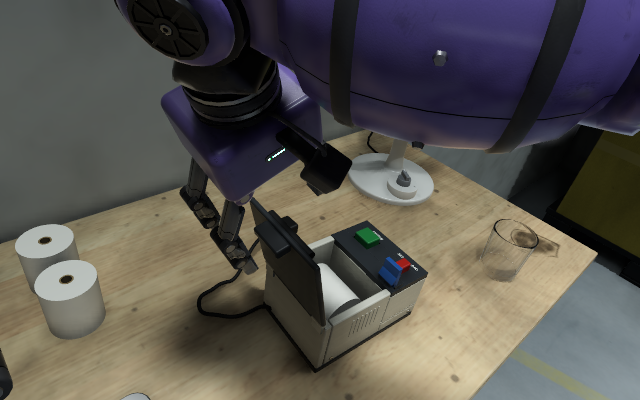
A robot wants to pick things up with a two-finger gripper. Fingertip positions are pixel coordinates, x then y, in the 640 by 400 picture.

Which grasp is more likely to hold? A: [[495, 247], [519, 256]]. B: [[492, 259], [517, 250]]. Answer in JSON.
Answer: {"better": "B", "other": "too_narrow"}

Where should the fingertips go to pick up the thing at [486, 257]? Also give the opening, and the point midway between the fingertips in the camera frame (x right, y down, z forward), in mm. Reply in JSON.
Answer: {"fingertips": [[482, 241], [530, 265]], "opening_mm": 89, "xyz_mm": [336, 96, 772]}

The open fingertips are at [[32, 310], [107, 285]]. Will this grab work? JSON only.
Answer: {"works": true}

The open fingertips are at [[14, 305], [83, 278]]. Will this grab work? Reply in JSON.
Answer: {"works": false, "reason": "finger_hits_object"}

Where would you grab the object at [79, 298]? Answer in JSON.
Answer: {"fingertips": [[32, 307], [106, 283]]}

